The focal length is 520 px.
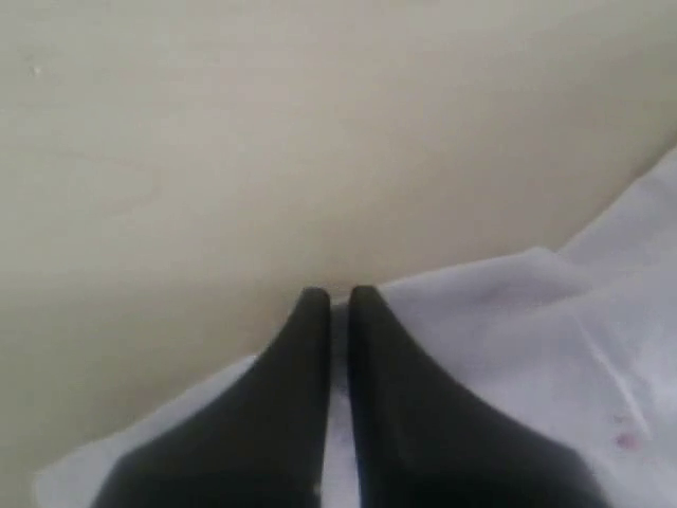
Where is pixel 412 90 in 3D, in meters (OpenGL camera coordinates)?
(0.019, 0.036, -0.133)

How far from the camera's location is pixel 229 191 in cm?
13.0

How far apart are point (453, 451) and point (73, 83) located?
12.1 centimetres

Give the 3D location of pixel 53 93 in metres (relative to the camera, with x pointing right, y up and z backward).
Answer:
(-0.069, 0.034, -0.129)

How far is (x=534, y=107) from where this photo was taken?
0.14 metres

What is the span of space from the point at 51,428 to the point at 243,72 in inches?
3.88

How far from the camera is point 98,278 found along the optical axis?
0.13m

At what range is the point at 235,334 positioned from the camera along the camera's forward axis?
0.424 feet

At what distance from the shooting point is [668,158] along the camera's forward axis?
0.14 meters

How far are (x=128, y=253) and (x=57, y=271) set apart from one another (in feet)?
0.06

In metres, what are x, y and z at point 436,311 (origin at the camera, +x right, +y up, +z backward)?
(0.025, -0.021, -0.132)

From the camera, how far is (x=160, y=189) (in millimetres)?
129

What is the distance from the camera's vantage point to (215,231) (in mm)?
130

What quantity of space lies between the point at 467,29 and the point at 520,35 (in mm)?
14

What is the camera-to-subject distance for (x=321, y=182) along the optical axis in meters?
0.13

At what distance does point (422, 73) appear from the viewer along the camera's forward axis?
0.13 m

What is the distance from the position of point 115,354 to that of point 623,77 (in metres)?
0.15

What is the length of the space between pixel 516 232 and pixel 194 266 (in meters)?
0.08
